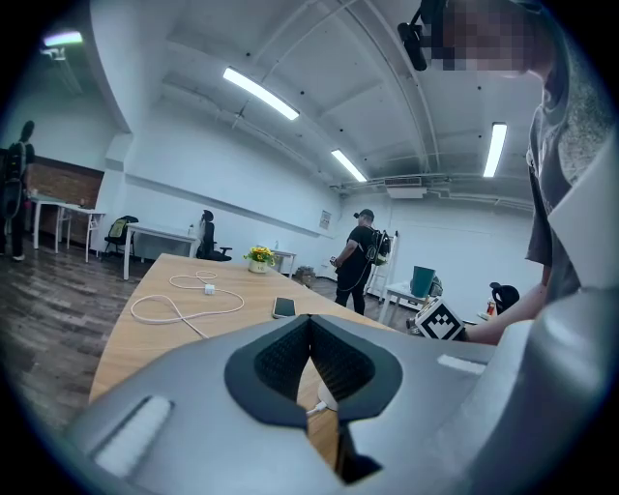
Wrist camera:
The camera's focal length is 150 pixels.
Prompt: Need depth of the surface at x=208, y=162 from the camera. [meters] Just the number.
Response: 2.2

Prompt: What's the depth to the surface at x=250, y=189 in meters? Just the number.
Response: 2.9

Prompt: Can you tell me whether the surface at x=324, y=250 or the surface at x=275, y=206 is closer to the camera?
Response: surface at x=275, y=206

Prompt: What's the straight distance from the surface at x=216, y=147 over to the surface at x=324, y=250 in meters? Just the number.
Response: 4.0

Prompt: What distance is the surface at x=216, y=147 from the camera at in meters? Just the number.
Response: 2.3

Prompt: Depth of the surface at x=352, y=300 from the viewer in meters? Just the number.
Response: 3.1

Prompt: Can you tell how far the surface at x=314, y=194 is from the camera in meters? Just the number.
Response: 4.1

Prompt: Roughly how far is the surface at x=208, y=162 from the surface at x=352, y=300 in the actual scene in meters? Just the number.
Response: 4.1

